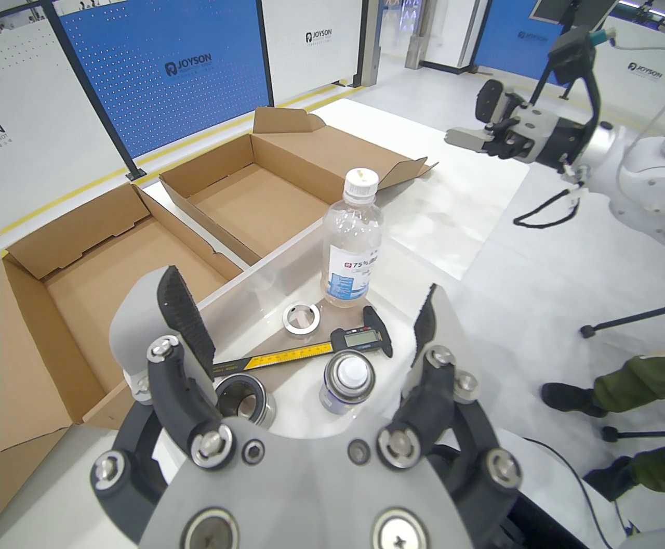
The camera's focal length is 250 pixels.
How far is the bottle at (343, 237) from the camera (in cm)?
25.4
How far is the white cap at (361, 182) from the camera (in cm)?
22.9
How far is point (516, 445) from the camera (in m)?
0.576
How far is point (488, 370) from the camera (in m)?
1.009
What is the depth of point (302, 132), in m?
0.624
